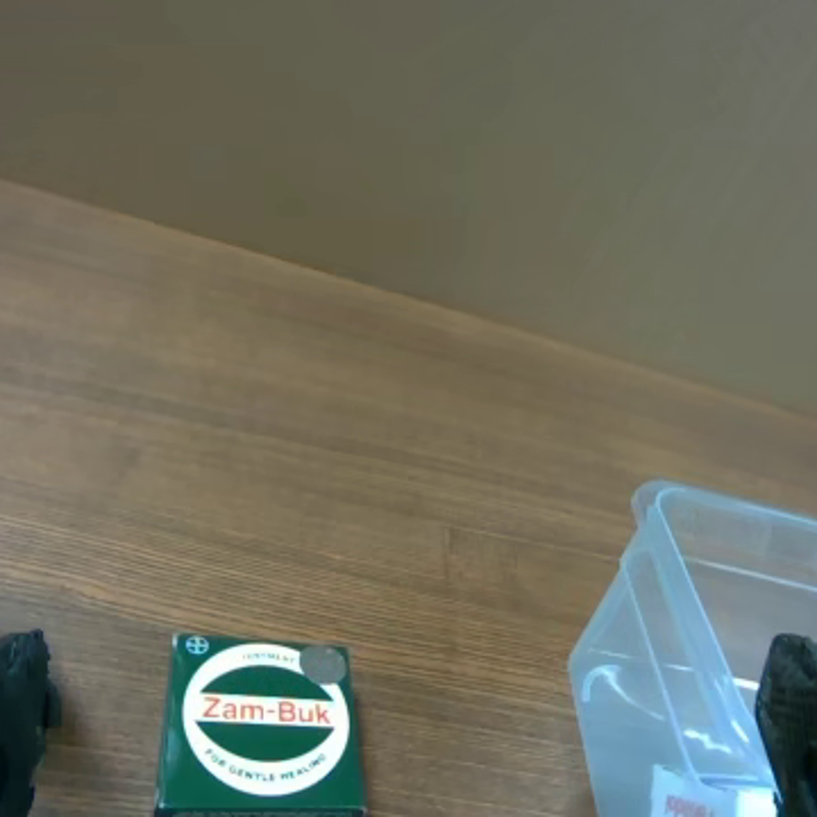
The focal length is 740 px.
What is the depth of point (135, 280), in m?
0.505
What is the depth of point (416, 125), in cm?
54.5
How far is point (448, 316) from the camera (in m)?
0.614
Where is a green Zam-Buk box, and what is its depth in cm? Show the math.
Location: (259, 734)
Opposite edges: (164, 726), (357, 726)
Apparent size = 357 - 164 = 193 px
Actual size: about 6.3 cm
Depth = focal length * actual size / apparent size = 740 * 6.3 / 193 = 24.2 cm
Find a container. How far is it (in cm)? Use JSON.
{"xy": [738, 575], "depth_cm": 31.7}
